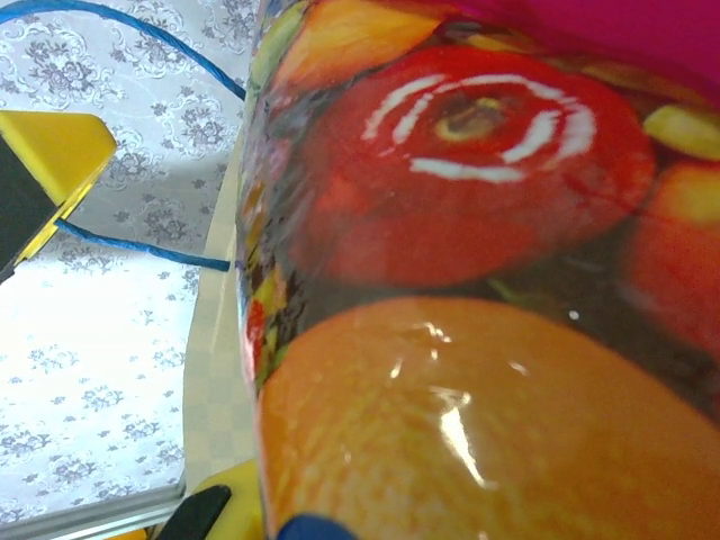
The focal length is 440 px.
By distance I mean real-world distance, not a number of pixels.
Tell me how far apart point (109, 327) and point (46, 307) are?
0.07m

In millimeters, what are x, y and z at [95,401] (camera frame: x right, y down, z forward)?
(-324, 159, 528)

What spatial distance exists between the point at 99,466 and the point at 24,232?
552 millimetres

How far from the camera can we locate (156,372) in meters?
0.57

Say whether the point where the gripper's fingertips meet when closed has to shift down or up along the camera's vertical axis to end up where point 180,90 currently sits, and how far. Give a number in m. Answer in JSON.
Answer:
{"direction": "up", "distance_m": 0.214}

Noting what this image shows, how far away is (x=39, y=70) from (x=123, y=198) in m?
0.13

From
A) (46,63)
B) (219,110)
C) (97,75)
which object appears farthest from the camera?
(219,110)

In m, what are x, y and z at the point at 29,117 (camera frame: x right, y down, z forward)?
(-0.116, -0.053, 0.152)

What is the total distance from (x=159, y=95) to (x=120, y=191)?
103 millimetres

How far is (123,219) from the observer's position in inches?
17.82

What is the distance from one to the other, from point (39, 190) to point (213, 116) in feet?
1.12

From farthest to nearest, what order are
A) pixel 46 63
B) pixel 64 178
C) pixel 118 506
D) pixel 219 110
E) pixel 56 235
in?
pixel 118 506 > pixel 219 110 > pixel 56 235 > pixel 46 63 > pixel 64 178

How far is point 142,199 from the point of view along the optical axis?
1.497 feet

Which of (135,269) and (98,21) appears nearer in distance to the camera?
(98,21)

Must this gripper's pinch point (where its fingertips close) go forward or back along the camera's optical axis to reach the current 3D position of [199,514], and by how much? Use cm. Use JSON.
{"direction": "back", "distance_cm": 3.7}

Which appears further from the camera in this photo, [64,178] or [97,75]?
[97,75]

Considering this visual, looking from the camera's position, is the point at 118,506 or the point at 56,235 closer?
the point at 56,235

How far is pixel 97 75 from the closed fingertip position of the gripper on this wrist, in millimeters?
427

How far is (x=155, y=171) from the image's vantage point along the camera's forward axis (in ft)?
1.48

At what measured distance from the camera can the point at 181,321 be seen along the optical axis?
1.823ft

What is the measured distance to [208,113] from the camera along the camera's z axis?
459mm

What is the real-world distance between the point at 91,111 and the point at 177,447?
485 mm

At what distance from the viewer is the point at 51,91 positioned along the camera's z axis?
1.209 feet

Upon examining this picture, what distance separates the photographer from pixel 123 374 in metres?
0.54

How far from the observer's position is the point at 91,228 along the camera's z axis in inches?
17.23

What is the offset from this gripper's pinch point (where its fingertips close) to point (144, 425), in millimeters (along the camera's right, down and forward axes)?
(-297, 177, 502)

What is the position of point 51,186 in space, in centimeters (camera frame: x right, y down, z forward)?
(-11.1, -3.0, 15.5)
